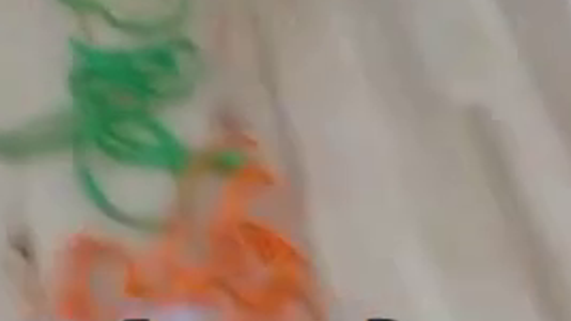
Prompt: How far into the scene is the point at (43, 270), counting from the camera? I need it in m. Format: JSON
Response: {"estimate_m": 0.292}

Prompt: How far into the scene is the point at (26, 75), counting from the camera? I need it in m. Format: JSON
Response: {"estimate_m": 0.346}

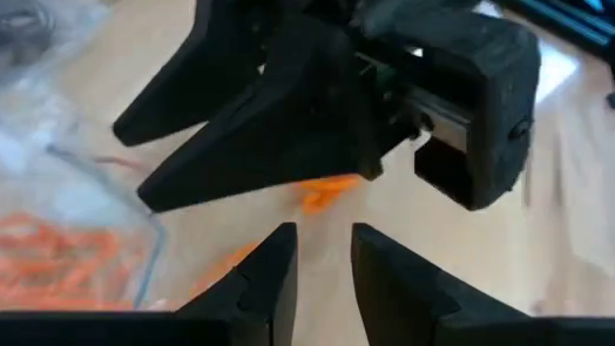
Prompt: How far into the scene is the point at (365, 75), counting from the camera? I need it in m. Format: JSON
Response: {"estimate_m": 0.108}

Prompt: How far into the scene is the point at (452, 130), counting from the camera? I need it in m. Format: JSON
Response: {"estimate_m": 0.103}

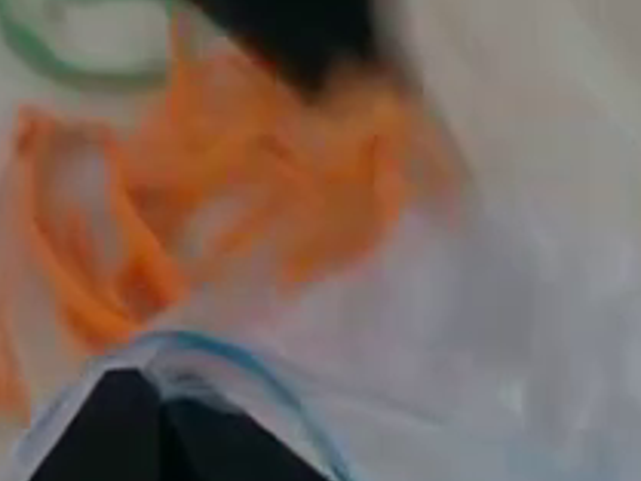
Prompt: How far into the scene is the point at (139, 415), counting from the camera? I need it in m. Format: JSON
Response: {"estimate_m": 0.088}

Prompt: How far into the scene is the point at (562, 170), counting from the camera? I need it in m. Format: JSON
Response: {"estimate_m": 0.276}

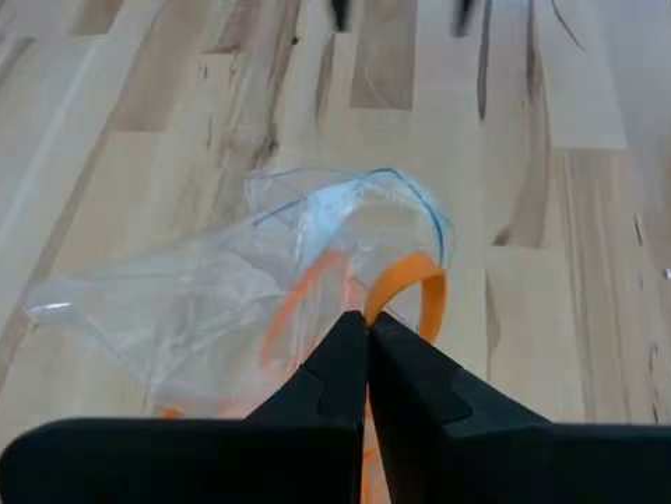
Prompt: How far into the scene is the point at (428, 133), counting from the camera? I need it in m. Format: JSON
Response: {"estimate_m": 0.304}

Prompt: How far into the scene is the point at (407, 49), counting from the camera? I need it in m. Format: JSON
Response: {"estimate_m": 0.343}

